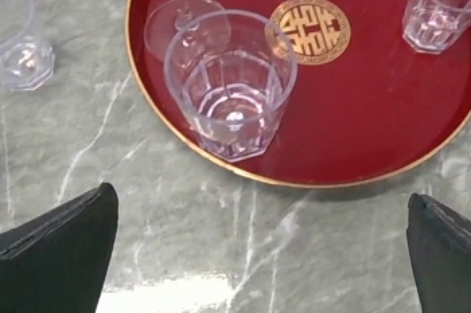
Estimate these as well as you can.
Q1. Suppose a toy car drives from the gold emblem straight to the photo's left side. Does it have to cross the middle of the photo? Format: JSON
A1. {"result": "yes"}

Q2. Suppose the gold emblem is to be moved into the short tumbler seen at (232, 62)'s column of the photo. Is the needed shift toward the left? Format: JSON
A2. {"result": "yes"}

